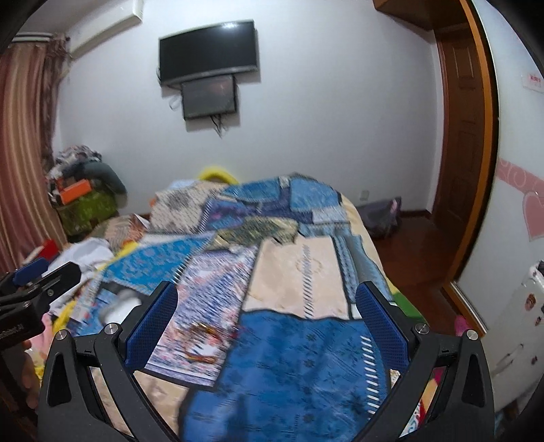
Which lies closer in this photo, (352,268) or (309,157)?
(352,268)

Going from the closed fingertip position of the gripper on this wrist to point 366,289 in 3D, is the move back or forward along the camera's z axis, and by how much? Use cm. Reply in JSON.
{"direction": "back", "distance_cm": 2.9}

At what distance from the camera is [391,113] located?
1345 mm

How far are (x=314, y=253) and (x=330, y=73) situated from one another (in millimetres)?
1479

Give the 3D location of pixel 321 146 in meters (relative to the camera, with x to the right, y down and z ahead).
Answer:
(0.434, -0.611, 1.504)

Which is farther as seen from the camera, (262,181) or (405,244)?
(405,244)

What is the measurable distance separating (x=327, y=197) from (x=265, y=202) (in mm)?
255

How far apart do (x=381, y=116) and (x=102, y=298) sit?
6.482ft

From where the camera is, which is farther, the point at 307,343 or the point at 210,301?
the point at 210,301

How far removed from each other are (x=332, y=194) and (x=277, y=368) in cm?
73.3

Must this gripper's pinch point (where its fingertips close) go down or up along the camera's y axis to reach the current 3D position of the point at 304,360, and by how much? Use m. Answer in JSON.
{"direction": "down", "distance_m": 0.124}

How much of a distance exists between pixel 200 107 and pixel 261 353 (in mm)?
1517

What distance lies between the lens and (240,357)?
212 millimetres

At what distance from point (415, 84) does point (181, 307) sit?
7.280 ft

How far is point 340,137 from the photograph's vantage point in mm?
1468

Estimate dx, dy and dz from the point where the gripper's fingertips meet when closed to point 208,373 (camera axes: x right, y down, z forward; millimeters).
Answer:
(-64, 130, 57)

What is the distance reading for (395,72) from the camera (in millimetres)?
1161

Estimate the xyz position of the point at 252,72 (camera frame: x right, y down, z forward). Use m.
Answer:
(-0.087, -1.101, 1.229)

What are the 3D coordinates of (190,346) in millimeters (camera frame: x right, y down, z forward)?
(-99, 161, 234)

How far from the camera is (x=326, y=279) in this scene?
0.368 m

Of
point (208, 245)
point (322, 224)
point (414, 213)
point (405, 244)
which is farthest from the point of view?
point (414, 213)

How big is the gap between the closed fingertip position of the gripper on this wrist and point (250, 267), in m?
0.262

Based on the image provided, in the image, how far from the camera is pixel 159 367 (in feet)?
0.621

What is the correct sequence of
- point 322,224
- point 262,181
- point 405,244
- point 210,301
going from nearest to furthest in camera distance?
point 210,301 < point 322,224 < point 262,181 < point 405,244

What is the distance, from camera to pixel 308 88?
50.74 inches

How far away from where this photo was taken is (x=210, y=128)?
55.96 inches

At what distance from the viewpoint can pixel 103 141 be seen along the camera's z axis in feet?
4.473
